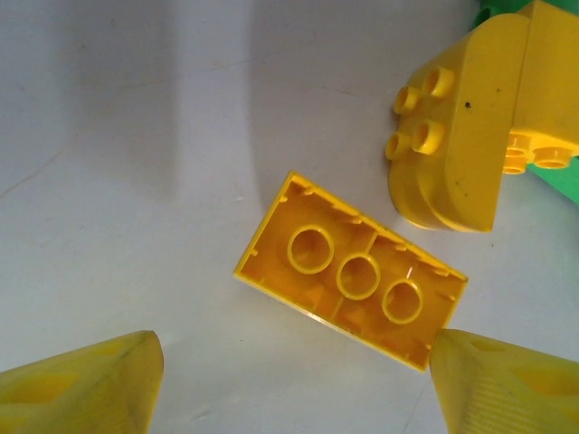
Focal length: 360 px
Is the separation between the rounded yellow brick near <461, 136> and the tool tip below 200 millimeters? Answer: yes
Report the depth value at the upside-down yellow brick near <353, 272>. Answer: Roughly 104 millimeters.
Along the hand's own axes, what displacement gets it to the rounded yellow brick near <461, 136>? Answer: The hand-frame displacement from the fingertips to the rounded yellow brick near <461, 136> is 46 millimeters to the right, 49 millimeters up and 30 millimeters forward.
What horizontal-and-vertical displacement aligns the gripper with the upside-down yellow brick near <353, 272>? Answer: Jog 17 millimeters to the right and 12 millimeters up.
